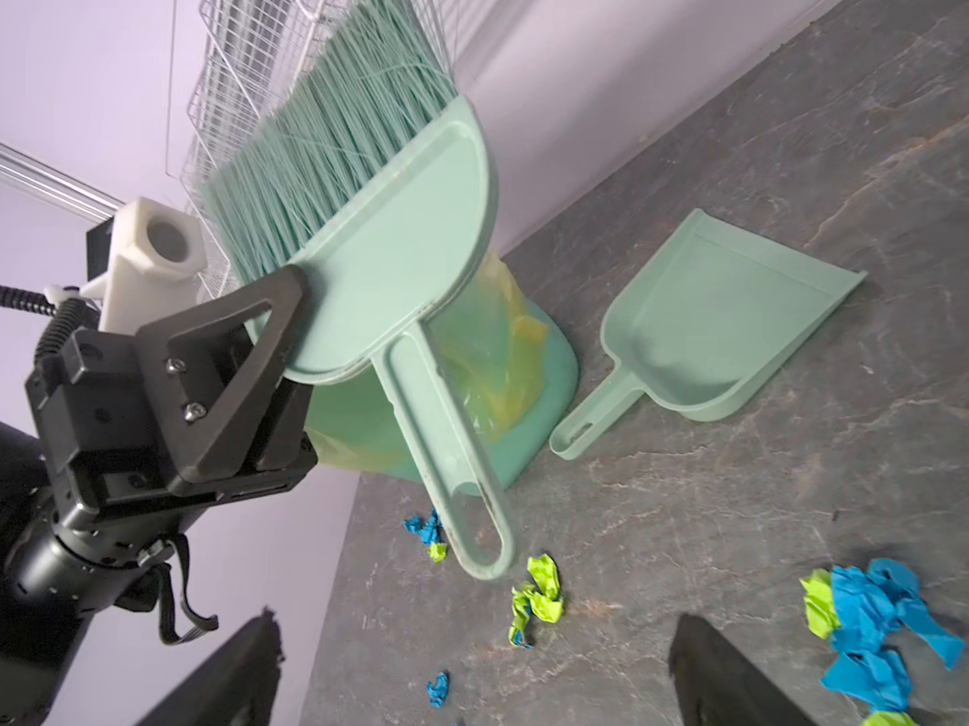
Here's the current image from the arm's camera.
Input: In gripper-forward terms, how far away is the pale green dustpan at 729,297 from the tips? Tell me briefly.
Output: 0.255 metres along the approach axis.
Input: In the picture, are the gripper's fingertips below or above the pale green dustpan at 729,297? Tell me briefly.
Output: In the picture, the gripper's fingertips are below the pale green dustpan at 729,297.
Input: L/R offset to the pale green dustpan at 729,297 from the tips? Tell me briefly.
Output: Probably 0.185 metres right.
